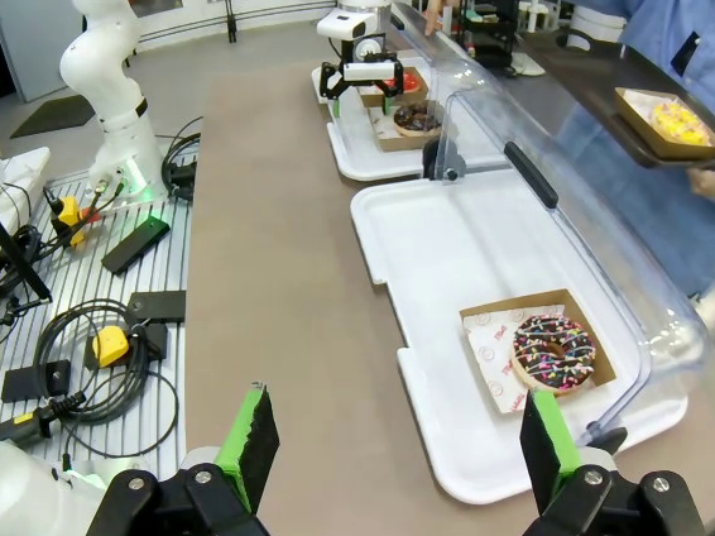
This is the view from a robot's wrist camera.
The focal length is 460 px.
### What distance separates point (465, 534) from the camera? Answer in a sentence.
Point (465, 534) sits 364 mm from the camera.

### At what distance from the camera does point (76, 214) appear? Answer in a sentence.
Point (76, 214) lies at roughly 843 mm from the camera.

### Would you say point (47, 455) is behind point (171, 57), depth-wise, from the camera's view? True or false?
False

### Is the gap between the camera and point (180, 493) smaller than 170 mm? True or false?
True

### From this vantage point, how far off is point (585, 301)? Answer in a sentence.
In camera coordinates, point (585, 301) has a depth of 531 mm.

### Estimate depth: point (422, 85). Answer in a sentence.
The camera sees point (422, 85) at a depth of 896 mm.

